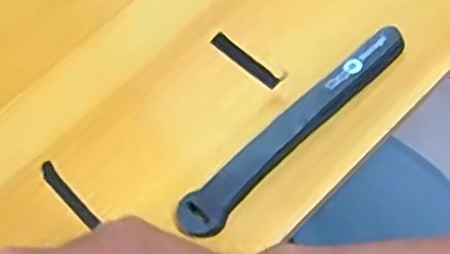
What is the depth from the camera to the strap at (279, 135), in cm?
46.5
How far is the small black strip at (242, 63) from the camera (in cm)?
50.3
